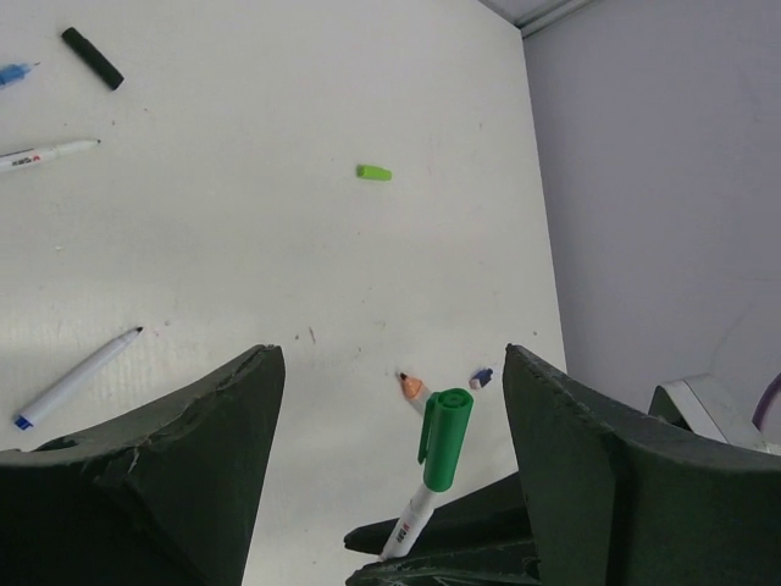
Compared to the light green cap at <367, 171>, is the dark green cap at <448, 408> down or up on screen?
down
If I nudge the gripper to the left, will it move away from the light green cap at <367, 171>? Return a boolean.
false
Does the dark green cap at <448, 408> show up to the left of the hand in the frame? Return a boolean.
false
Is the dark green cap at <448, 408> closer to the camera than the light green cap at <367, 171>? Answer closer if so, farther if not.
closer
